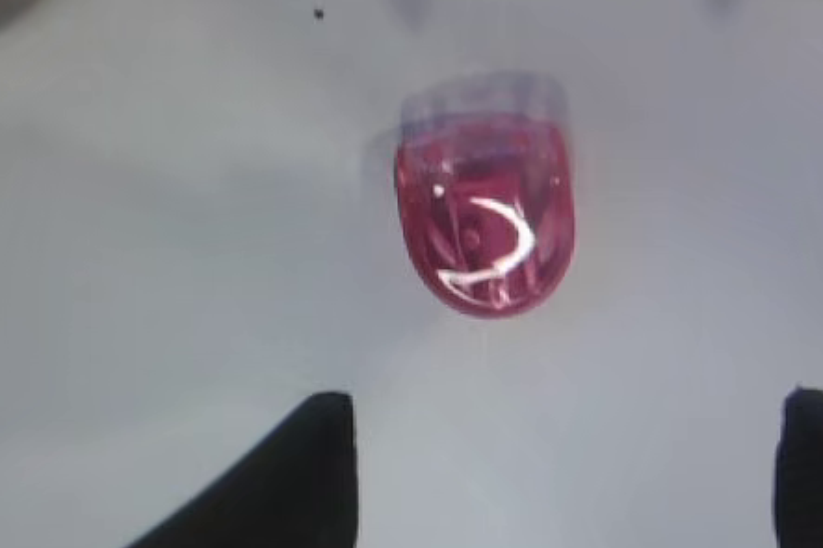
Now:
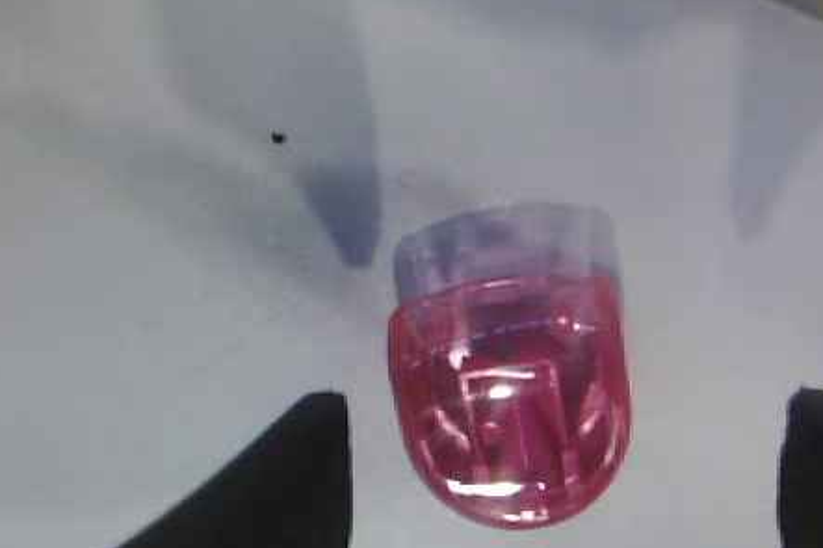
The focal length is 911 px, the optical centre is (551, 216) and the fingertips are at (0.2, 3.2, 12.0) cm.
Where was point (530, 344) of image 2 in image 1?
[500, 169]
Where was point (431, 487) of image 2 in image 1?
[426, 281]
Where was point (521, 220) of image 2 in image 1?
[495, 85]
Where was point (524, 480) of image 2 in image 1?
[497, 278]
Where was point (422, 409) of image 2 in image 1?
[420, 219]
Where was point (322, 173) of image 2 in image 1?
[350, 44]
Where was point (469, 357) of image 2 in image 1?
[453, 178]
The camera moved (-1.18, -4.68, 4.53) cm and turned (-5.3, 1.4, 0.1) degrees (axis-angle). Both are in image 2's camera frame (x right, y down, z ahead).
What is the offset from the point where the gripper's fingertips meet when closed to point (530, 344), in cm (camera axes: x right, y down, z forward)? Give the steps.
Same point in image 1: (500, 169)
Lens distortion: small
Without the rotation = (500, 169) rotated by (5.3, -1.4, -0.1) degrees = (477, 84)
Parallax in y = 84 - 344 = -260 px
Pixels from centre = 84 - 216 = -132 px
Depth = (focal length * move down - pixels from centre * move ahead) / parallax = (911 * (-4.68) - (-132) * 4.53) / (-260) = (-4263.48 - (-597.96)) / (-260) = -3665.52 / (-260) = 14.1 cm
Right of the camera = (x - centre x) * depth / focal length = (530 - 551) * 14.1 / 911 = -0.3 cm
Down from the camera = (y - centre y) * depth / focal length = (344 - 216) * 14.1 / 911 = 2.0 cm
Offset = (right, down, depth) - fingertips = (-0.3, 2.0, 14.1) - (0.2, 3.2, 12.0) = (-0.5, -1.2, 2.1) cm
Between the fingers? no
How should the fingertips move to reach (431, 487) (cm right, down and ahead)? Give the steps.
Same point in image 1: (426, 281)
Lens distortion: small
Without the rotation = (426, 281) rotated by (5.3, -1.4, -0.1) degrees = (404, 197)
Parallax in y = 197 - 487 = -290 px
Pixels from centre = 197 - 216 = -19 px
Depth = (focal length * move down - pixels from centre * move ahead) / parallax = (911 * (-4.68) - (-19) * 4.53) / (-290) = (-4263.48 - (-86.07)) / (-290) = -4177.41 / (-290) = 14.4 cm
Right of the camera = (x - centre x) * depth / focal length = (431 - 551) * 14.4 / 911 = -1.9 cm
Down from the camera = (y - centre y) * depth / focal length = (487 - 216) * 14.4 / 911 = 4.3 cm
Offset = (right, down, depth) - fingertips = (-1.9, 4.3, 14.4) - (0.2, 3.2, 12.0) = (-2.1, 1.1, 2.4) cm
Between the fingers? no
